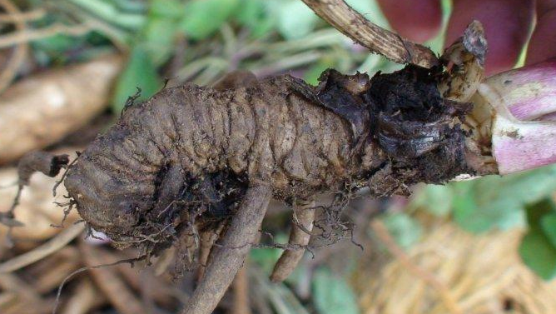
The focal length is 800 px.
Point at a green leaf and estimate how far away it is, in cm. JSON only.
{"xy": [136, 79], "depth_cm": 27.4}
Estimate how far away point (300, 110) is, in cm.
17.1
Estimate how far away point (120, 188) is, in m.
0.164
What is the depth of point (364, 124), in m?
0.172
